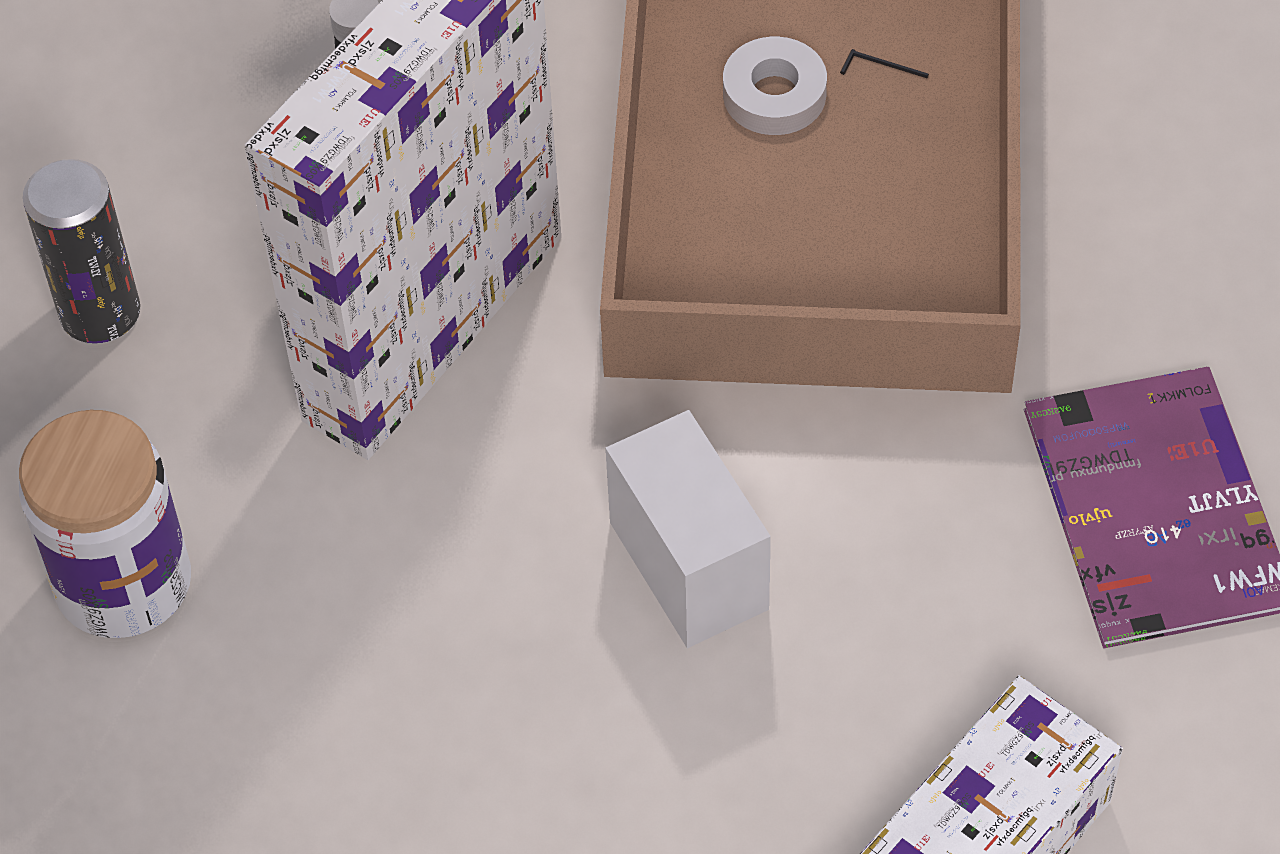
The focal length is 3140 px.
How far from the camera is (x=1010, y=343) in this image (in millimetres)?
1954

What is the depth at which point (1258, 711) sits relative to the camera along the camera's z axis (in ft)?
6.143

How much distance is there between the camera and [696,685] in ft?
6.204

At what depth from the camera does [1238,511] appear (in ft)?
6.357

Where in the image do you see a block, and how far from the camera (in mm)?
(688, 528), 1850 mm

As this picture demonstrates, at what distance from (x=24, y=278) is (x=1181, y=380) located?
755mm

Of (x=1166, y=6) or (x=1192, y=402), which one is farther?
(x=1166, y=6)

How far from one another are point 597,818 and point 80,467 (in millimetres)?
364

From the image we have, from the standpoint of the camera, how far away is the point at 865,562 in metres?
1.935

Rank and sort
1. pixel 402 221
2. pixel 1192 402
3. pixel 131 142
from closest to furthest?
pixel 402 221 → pixel 1192 402 → pixel 131 142

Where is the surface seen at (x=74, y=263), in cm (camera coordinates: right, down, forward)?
(-35.2, -10.2, 195.9)

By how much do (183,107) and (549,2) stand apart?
264 millimetres

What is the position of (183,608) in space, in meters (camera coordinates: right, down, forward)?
(-0.280, 0.111, 1.928)

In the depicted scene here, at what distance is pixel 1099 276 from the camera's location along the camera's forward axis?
2.048m

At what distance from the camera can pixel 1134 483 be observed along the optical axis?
6.399 ft

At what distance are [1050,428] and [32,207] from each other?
647 millimetres

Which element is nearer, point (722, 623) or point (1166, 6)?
point (722, 623)

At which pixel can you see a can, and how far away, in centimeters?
(82, 250), 195.0 centimeters

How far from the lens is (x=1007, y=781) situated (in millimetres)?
1772
